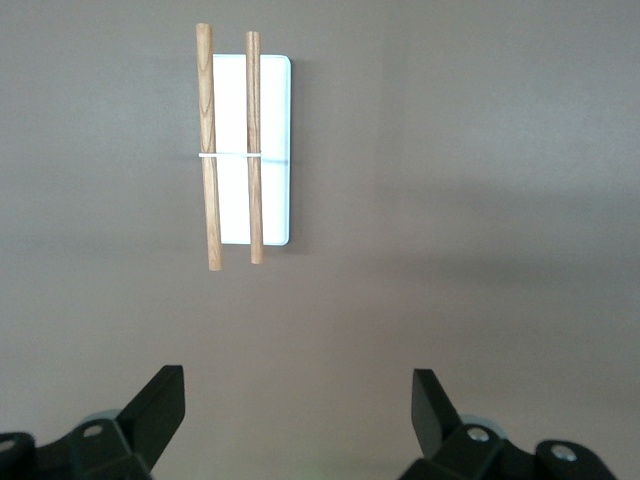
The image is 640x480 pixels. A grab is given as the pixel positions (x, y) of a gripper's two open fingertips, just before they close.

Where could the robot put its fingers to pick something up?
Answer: [[240, 155], [273, 155]]

